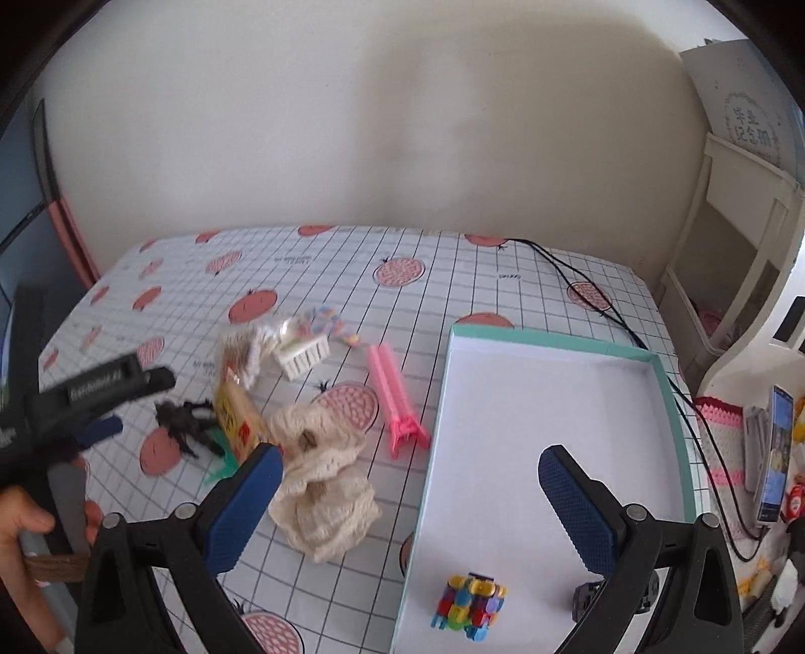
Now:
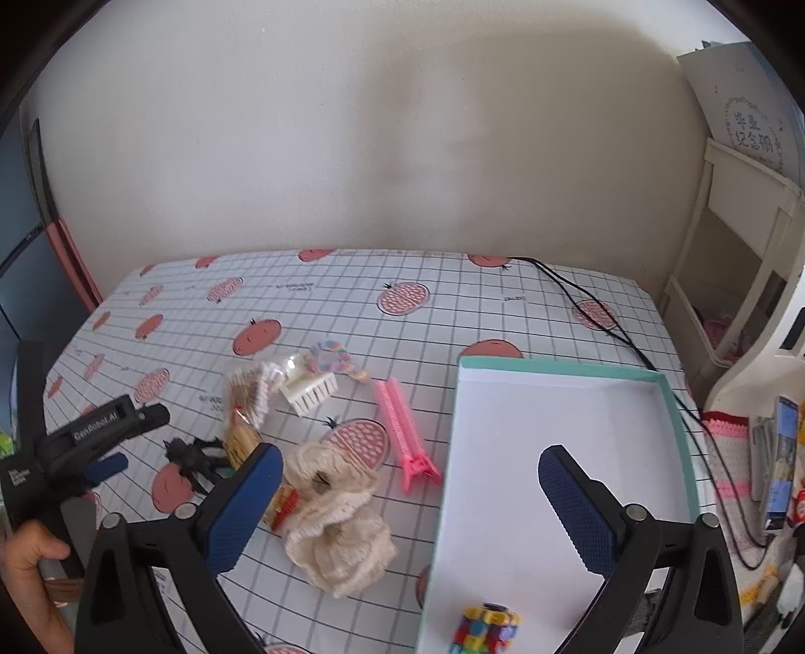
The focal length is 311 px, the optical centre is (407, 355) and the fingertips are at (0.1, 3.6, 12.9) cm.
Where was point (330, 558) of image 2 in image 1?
[313, 518]
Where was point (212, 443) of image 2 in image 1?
[202, 405]
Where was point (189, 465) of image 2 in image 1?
[178, 426]
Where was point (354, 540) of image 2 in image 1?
[337, 498]
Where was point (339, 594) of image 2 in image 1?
[320, 558]
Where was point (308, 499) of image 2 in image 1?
[293, 456]
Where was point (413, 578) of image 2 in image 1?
[397, 544]
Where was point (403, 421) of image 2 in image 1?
[393, 385]
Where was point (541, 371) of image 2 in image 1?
[533, 343]
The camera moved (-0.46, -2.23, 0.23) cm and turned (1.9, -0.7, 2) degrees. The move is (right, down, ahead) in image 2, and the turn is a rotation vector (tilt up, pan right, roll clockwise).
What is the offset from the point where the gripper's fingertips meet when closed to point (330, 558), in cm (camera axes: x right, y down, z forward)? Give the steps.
In image 1: (313, 518)
Lens distortion: too large to triangulate
Estimated depth ≈ 17.4 cm
Right of the camera ≈ -5.2 cm
Down from the camera ≈ 13.8 cm
Offset = (right, down, depth) − fingertips = (-5.2, 13.8, 17.4) − (0.1, 3.6, 12.9) = (-5.3, 10.2, 4.5) cm
Between the fingers? no
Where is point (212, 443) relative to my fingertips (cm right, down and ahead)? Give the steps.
In image 1: (202, 405)
Lens distortion: too large to triangulate
Estimated depth ≈ 24.9 cm
Right of the camera ≈ -18.8 cm
Down from the camera ≈ 8.5 cm
Offset = (right, down, depth) − fingertips = (-18.8, 8.5, 24.9) − (0.1, 3.6, 12.9) = (-18.9, 4.9, 12.0) cm
Between the fingers? no
